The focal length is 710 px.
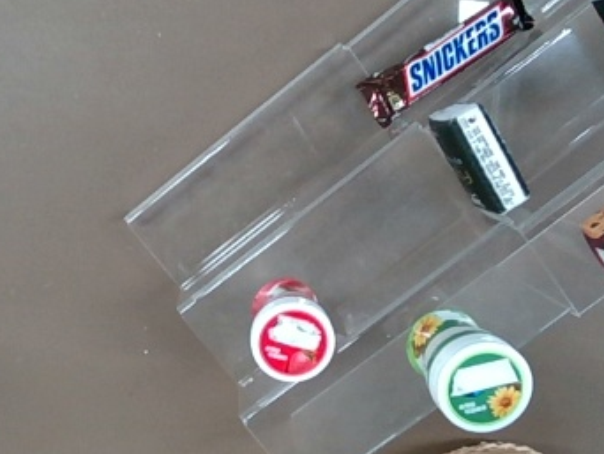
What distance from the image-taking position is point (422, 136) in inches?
22.67

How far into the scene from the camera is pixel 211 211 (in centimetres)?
58.4

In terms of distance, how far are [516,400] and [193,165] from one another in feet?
1.032

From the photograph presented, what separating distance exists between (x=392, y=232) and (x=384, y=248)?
0.015 meters

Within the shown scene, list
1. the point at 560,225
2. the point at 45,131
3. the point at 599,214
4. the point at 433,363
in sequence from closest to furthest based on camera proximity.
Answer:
the point at 433,363 → the point at 599,214 → the point at 560,225 → the point at 45,131

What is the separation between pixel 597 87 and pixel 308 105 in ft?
0.767

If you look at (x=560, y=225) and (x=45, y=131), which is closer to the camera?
(x=560, y=225)

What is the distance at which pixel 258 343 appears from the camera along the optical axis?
409 millimetres

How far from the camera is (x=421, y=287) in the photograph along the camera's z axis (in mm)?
578

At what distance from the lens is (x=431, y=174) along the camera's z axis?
1.963 feet

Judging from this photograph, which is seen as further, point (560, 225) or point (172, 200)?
point (172, 200)

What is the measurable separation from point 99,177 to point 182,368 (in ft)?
0.588

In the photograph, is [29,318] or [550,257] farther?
[29,318]

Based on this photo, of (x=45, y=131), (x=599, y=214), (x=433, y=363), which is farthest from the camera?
(x=45, y=131)

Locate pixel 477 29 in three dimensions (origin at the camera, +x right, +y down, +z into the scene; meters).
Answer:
(0.121, -0.137, 0.509)

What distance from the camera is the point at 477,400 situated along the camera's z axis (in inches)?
15.11

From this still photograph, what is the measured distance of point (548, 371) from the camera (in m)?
0.628

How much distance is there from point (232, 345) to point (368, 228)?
15.2cm

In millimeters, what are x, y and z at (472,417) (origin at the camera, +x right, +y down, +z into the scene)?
(93, 104, 387)

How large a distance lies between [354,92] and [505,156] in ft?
0.542

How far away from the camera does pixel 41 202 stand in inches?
22.43

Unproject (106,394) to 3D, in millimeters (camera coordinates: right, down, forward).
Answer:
(-171, 148, 598)

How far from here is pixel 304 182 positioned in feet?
1.929
